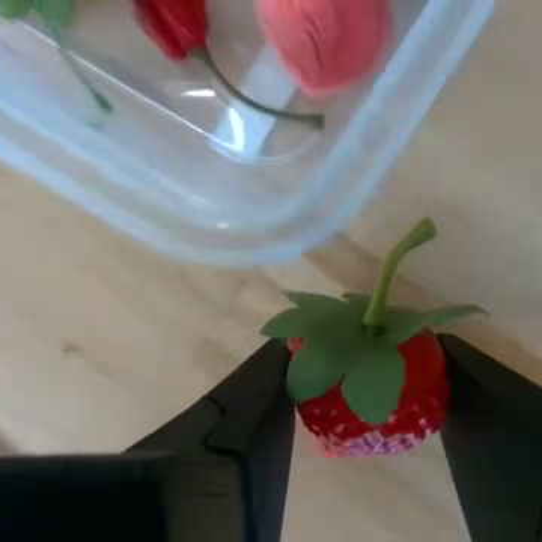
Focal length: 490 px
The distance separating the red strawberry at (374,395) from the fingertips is 25 mm.
